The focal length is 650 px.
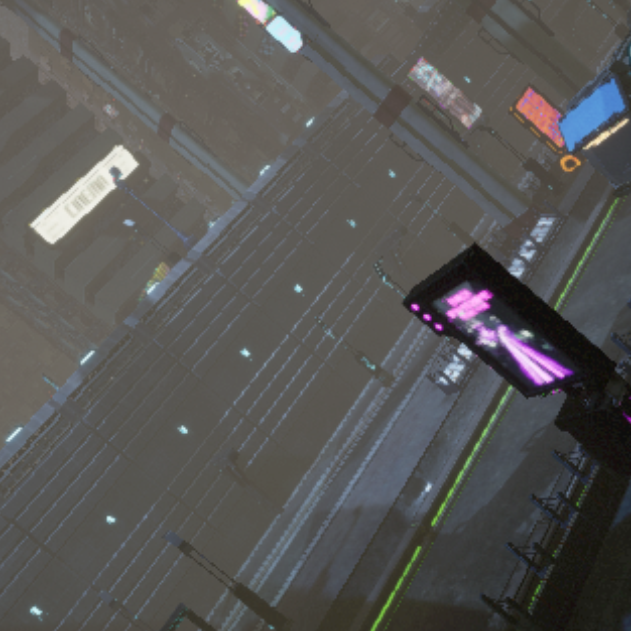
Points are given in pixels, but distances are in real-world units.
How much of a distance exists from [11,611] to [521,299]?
100ft

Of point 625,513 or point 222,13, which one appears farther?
point 222,13

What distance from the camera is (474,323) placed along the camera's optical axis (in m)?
12.7

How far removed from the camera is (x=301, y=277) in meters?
42.1

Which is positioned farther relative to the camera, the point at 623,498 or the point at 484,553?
the point at 484,553

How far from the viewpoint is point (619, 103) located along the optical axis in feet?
66.2

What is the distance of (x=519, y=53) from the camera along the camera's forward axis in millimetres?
39149

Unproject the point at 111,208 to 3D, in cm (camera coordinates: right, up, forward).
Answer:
(-1684, 874, 5257)

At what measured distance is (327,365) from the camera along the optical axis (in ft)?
134

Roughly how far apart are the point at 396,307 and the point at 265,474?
14.5m

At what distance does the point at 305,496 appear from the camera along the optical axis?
3430 centimetres

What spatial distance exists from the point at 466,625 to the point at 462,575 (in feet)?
6.47

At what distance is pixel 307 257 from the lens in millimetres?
42697

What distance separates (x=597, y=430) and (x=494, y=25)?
32643 millimetres

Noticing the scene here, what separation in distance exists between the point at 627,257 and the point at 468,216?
24.1 m

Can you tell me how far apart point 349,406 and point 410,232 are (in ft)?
44.5

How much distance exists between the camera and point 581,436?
13138 millimetres

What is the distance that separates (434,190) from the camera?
48143 mm

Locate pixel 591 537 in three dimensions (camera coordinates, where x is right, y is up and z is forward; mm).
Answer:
(5492, -4448, 13071)

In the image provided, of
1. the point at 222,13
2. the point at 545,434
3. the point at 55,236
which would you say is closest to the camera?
the point at 545,434

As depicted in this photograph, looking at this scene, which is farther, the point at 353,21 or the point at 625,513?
the point at 353,21

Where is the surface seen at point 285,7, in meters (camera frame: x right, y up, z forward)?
(-1.55, 15.09, 32.08)

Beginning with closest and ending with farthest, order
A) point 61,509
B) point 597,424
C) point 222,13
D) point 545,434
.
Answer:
point 597,424 → point 545,434 → point 61,509 → point 222,13
